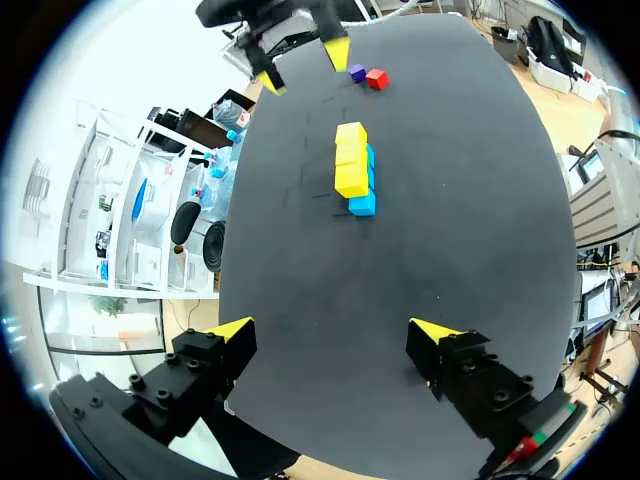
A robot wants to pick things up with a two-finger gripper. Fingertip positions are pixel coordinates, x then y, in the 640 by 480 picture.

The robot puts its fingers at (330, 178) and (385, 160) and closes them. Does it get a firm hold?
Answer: Yes

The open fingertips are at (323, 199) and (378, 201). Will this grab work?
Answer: No

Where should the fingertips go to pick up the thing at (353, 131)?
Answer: [[330, 170], [386, 160]]

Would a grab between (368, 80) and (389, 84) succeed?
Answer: Yes

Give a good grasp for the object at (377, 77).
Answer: [[365, 81], [391, 84]]

